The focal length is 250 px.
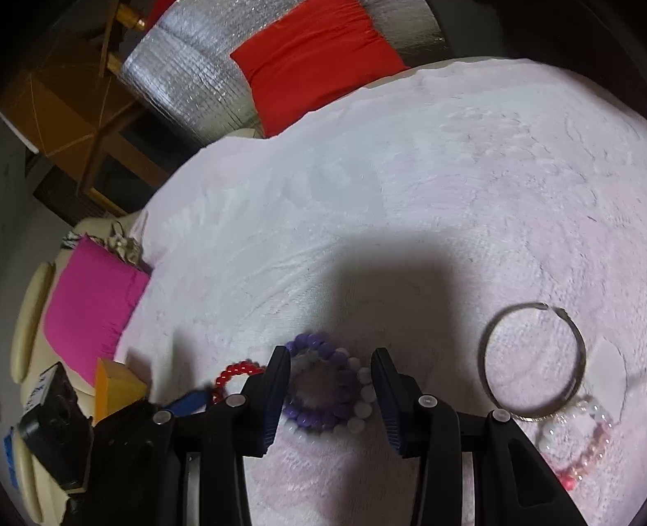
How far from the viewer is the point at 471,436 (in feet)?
0.18

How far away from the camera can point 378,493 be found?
0.09m

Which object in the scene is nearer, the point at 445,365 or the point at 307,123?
the point at 445,365

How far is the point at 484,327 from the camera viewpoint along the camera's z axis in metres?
0.11

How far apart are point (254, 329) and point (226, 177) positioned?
36.2 centimetres

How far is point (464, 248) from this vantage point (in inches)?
5.33

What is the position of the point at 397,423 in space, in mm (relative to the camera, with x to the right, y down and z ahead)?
(24, 51, 67)

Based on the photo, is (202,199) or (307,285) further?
(202,199)

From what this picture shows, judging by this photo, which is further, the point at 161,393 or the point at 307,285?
the point at 161,393

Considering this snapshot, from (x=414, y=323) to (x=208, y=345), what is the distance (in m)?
0.19

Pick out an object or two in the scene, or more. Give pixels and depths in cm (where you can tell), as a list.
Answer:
- purple bracelet [318, 408]
- metal bangle [487, 367]
- white tag [606, 374]
- pink bead bracelet [586, 454]
- red cushion [318, 50]
- white beads [366, 390]: 12.1 cm

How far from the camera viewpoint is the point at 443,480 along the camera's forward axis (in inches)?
1.50

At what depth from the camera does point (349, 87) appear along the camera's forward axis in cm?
48.5

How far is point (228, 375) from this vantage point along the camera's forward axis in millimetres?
183

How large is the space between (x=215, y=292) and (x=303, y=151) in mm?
220

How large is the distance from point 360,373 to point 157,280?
0.52 metres

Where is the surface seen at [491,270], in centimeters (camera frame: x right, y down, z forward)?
(9.4, 0.2, 12.0)

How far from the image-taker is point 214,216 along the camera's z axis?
39.7 centimetres
